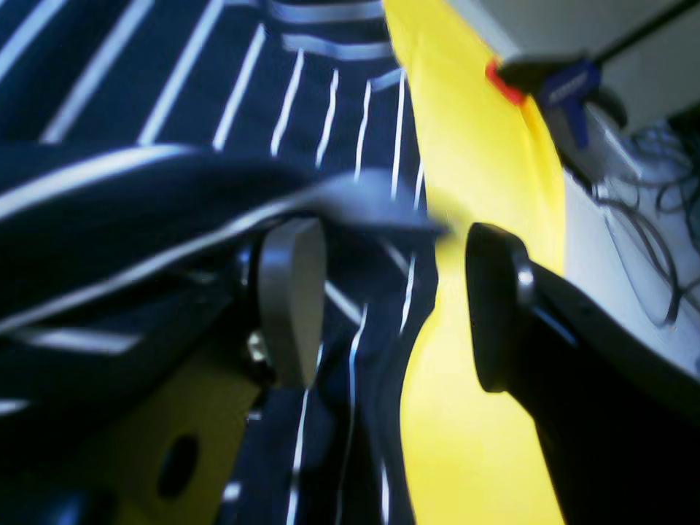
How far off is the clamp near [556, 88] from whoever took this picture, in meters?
Depth: 0.432 m.

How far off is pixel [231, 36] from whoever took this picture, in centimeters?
23.3 cm or so.

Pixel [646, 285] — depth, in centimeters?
About 53.5 cm from the camera.

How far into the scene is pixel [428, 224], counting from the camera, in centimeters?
Its depth is about 28.6 cm.

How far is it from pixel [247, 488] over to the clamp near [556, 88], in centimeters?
Close to 48.0 cm.

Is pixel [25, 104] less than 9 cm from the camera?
no

